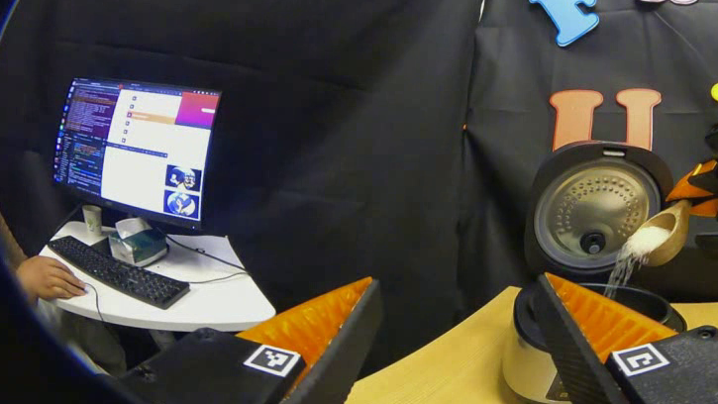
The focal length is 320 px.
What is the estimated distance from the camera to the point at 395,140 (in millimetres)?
863

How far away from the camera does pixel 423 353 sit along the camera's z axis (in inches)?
17.85

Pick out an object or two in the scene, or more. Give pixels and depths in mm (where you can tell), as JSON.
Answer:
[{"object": "rice cooker", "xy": [531, 366], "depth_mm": 264}, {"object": "keyboard", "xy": [116, 270]}, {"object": "monitor", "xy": [136, 151]}, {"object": "wooden spoon", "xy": [661, 238]}]

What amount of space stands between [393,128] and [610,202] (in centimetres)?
63.1

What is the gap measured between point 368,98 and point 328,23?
10.50 inches

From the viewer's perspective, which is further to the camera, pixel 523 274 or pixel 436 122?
pixel 436 122

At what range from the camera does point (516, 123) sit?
2.610ft

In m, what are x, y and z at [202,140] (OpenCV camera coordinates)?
(-0.279, -0.101, 0.489)

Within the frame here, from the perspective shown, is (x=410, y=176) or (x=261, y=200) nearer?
(x=261, y=200)

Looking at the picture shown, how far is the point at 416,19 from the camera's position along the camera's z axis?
81.4 cm

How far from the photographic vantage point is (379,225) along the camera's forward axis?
0.880 metres

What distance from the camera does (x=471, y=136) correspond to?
896 millimetres

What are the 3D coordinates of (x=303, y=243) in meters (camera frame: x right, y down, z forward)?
(-0.151, 0.124, 0.824)

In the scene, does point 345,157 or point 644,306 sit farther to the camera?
point 345,157

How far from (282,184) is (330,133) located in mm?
196

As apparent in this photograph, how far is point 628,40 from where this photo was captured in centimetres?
49.6

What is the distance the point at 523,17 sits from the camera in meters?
0.796

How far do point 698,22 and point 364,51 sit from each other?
0.950 m
